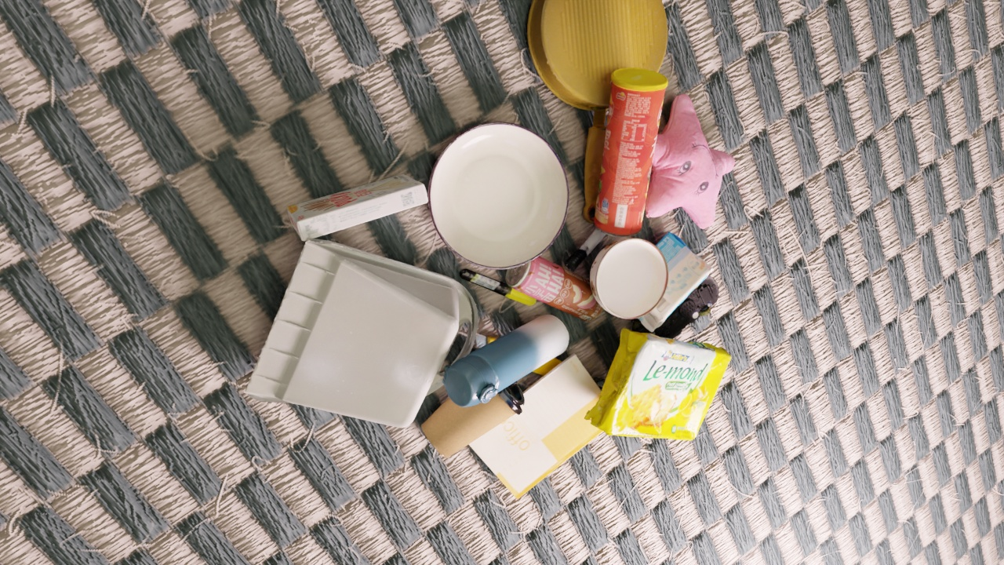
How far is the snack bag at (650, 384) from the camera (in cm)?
109.3
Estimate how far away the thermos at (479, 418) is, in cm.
102.0
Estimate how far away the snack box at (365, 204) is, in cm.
87.4
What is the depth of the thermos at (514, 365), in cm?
96.9
